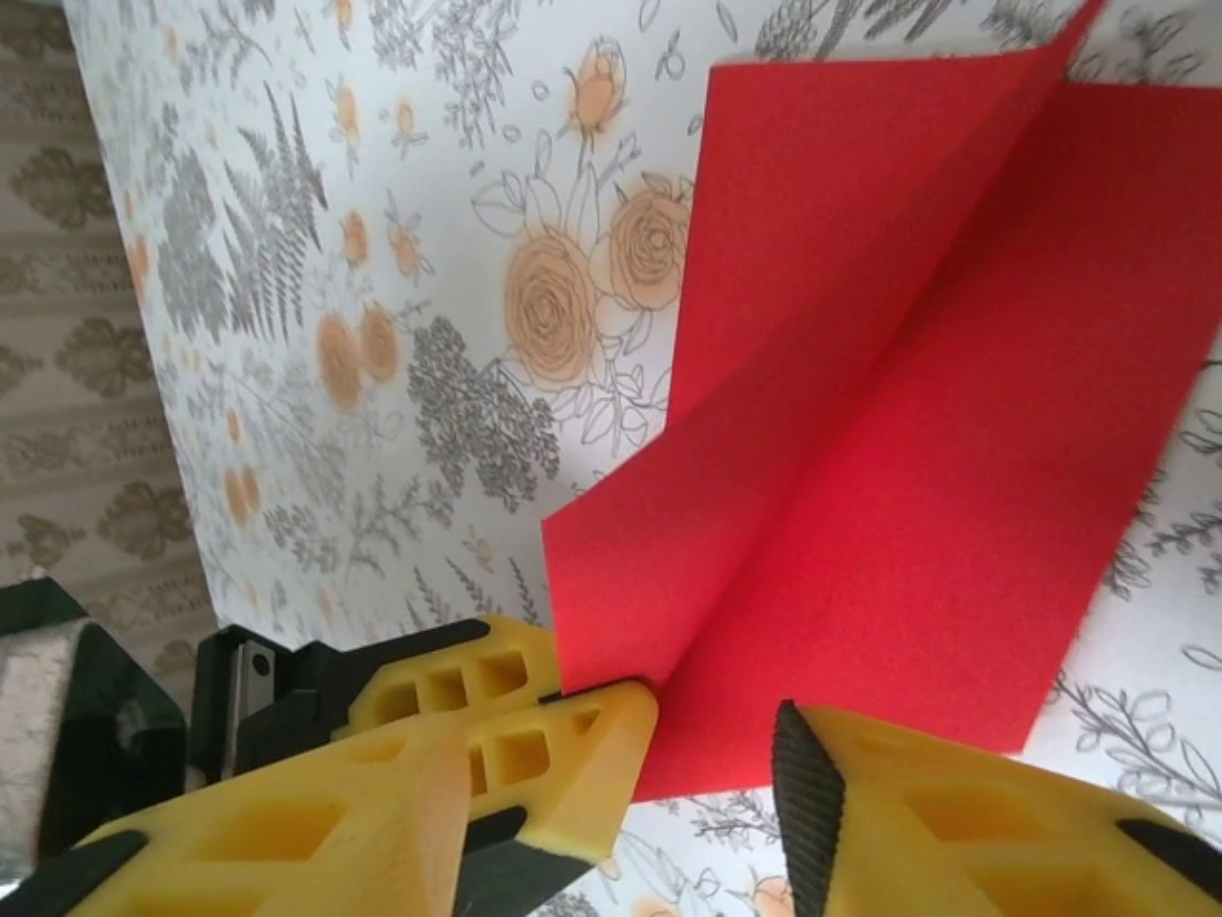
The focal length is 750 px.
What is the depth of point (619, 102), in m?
0.166
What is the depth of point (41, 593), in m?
0.119
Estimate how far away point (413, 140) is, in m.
0.233
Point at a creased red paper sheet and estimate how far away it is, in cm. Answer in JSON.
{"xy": [948, 325], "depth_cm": 12.1}
